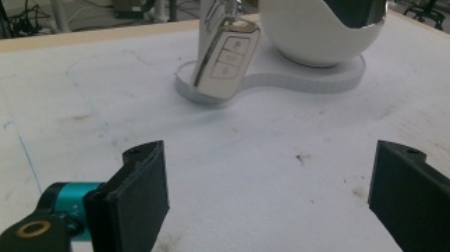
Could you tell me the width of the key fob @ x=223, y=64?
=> 1.5 inches.
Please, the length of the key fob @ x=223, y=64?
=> 2.7 inches.
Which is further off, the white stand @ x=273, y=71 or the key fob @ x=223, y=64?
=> The white stand.
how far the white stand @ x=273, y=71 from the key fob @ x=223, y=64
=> 3.2 inches.
